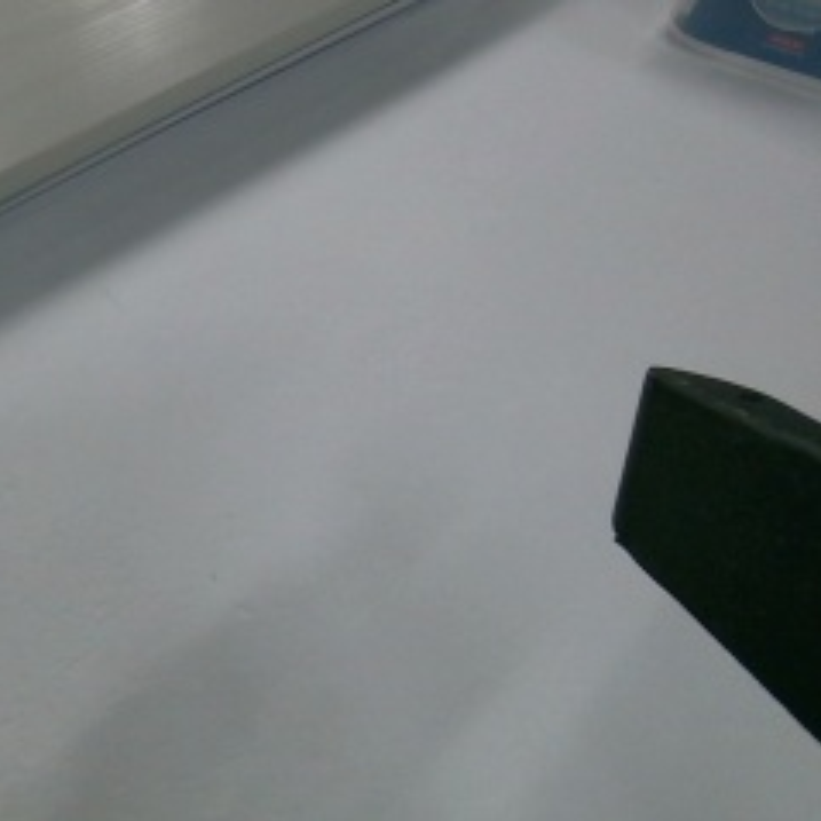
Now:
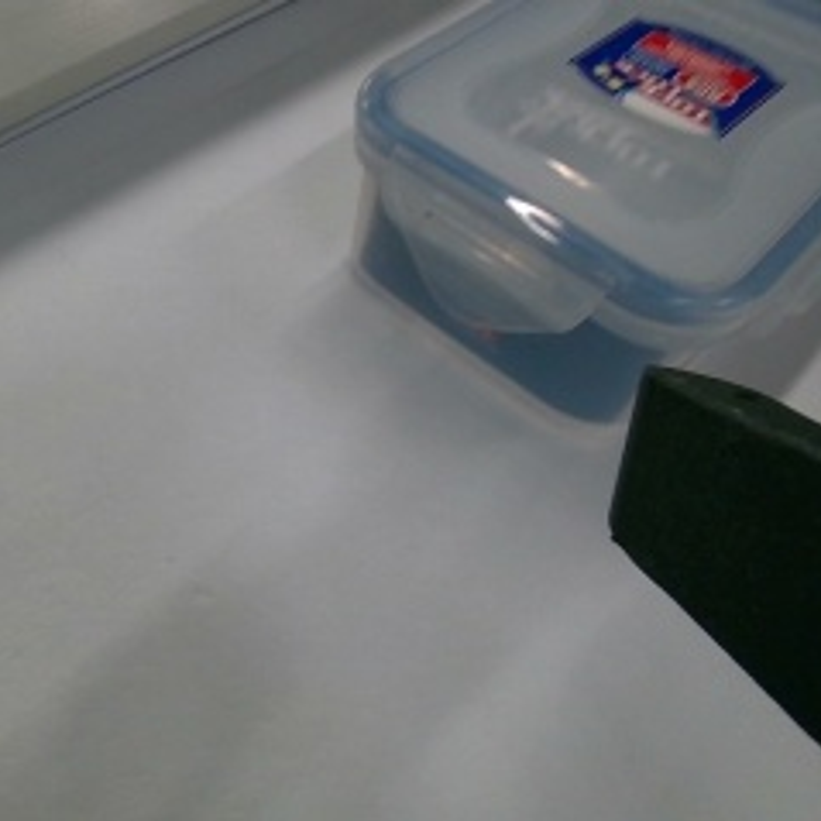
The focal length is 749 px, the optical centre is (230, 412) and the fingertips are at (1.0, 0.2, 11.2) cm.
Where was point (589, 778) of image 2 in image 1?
[616, 785]
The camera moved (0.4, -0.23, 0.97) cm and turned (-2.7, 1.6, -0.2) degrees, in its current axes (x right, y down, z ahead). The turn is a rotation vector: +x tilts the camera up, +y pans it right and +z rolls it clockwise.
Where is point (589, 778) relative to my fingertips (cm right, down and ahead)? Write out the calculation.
Same point in image 1: (616, 785)
Lens distortion: small
With the camera's turn undone = (616, 785) rotated by (2.7, -1.6, 0.2) degrees = (581, 738)
Disparity in y = 738 - 778 = -40 px
Pixels from centre = 738 - 412 = 326 px
Depth = (focal length * move down - pixels from centre * move ahead) / disparity = (749 * (-0.23) - 326 * 0.97) / (-40) = (-172.27 - 316.22) / (-40) = -488.49 / (-40) = 12.2 cm
Right of the camera = (x - centre x) * depth / focal length = (589 - 230) * 12.2 / 749 = 5.8 cm
Down from the camera = (y - centre y) * depth / focal length = (778 - 412) * 12.2 / 749 = 6.0 cm
From the fingertips = (right, down, depth) - fingertips = (5.8, 6.0, 12.2) - (1.0, 0.2, 11.2) = (4.8, 5.8, 1.0) cm
Between the fingers? no
